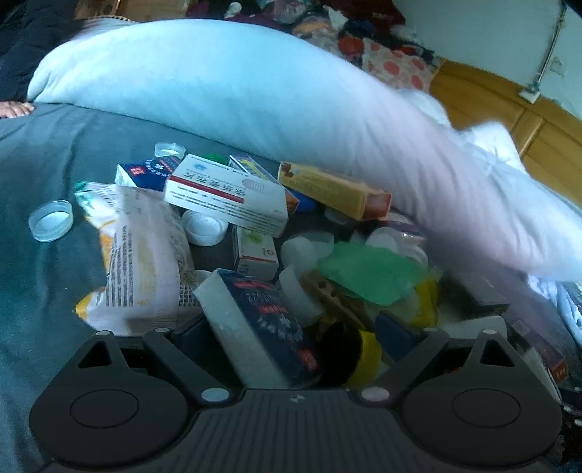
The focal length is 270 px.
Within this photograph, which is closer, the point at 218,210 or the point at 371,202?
the point at 218,210

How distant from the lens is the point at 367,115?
354mm

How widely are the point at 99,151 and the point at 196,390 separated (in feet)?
1.082

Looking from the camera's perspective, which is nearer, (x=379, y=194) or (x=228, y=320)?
(x=228, y=320)

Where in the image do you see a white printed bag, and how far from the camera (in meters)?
(142, 261), 0.128 meters

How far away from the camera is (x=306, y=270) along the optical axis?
0.657 ft

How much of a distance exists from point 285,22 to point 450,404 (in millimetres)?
1786

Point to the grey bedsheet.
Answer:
(43, 152)

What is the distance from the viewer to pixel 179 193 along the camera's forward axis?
0.195 metres

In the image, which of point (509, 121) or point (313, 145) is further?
point (509, 121)

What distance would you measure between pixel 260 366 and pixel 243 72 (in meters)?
0.379

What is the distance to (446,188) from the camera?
1.231 ft

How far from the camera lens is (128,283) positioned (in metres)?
0.119

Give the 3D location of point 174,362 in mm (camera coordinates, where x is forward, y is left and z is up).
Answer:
(72, 37, -35)

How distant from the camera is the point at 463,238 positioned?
398 mm

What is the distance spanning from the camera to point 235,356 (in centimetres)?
10.8

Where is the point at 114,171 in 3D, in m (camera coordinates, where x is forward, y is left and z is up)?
(0.237, 0.195, 0.082)

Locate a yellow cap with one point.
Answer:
(368, 358)

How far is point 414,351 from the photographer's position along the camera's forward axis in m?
0.078

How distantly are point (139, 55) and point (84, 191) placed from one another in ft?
1.078
